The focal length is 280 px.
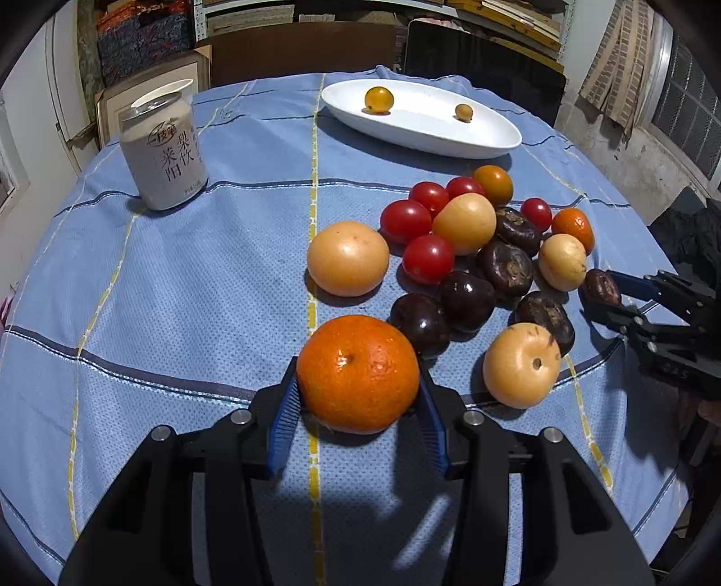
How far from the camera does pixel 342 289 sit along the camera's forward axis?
13.9 centimetres

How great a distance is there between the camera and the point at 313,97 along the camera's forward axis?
1.153 feet

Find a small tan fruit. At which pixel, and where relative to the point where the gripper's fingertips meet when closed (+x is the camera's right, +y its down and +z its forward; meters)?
(463, 112), offset (0.154, -0.300, 0.181)

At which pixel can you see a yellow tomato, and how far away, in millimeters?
(379,99), 277 millimeters

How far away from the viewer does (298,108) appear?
12.49 inches

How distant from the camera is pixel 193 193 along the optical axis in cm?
19.0

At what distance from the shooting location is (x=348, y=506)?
9.3 centimetres

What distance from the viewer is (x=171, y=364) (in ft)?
0.39

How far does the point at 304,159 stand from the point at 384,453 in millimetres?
236

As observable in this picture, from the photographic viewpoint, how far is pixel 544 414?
0.12m

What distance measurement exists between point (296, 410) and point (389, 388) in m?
0.04

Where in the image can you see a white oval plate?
[424,130]

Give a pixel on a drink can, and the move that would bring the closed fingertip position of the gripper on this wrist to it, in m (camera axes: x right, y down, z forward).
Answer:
[164,153], offset (-0.139, -0.139, 0.015)

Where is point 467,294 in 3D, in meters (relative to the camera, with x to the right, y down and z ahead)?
(0.055, -0.002, 0.130)

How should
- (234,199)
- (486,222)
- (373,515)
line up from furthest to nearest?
(234,199), (486,222), (373,515)

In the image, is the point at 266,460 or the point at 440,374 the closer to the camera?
the point at 266,460

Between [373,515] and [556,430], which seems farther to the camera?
[373,515]

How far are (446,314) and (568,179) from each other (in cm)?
31.1

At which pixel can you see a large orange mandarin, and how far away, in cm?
[358, 374], 8.7 cm

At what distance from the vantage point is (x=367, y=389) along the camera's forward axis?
86mm

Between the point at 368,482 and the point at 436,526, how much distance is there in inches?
1.55

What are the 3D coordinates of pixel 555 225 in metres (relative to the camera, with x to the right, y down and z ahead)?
(0.165, -0.059, 0.181)
